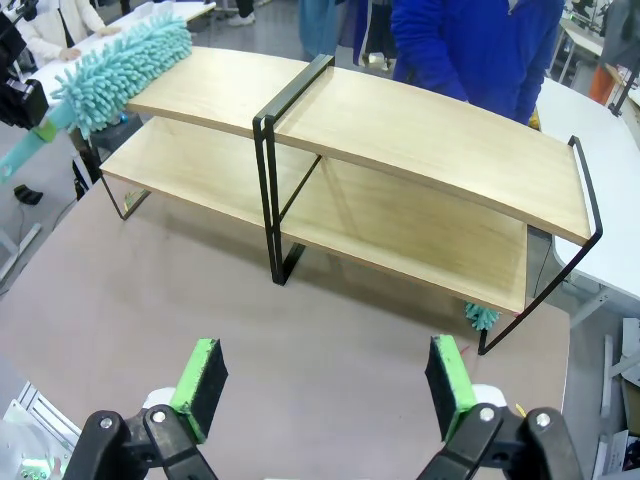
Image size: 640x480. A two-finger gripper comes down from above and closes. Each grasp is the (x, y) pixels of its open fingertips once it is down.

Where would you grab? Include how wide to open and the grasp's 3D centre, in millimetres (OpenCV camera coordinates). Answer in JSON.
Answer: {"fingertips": [[279, 83], [324, 94]], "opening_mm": 68, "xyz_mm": [-25, -211, 449]}

